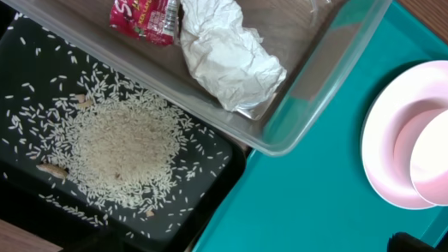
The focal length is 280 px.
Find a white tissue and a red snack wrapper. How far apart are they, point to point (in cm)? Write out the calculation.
White tissue: at (233, 68), depth ≈ 25.5 cm
Red snack wrapper: at (144, 12), depth ≈ 25.7 cm
Gap in the image plane ≈ 9.9 cm
Depth gap = 25.7 − 25.5 = 0.2 cm
Total distance = √(gap in the image plane² + depth gap²) = √(9.9² + 0.2²) = 9.9 cm
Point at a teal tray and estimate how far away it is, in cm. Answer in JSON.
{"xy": [292, 243], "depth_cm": 36.3}
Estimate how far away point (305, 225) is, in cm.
36.0
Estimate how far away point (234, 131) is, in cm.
22.4
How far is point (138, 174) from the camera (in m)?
0.307
